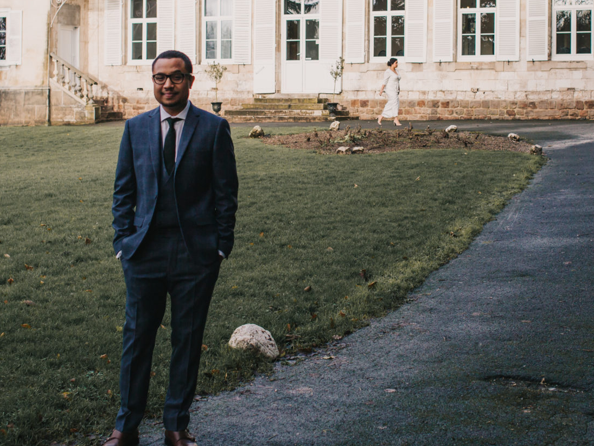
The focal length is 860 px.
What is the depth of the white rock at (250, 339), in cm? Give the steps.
Endpoints: (230, 337), (279, 352)
Physical size ≈ 33.1 cm
Size in the image = √((279 - 230)² + (352 - 337)²) = 51 px
Distance = focal length × physical size / size in the image = 860 × 33.1 / 51 = 558.2 cm
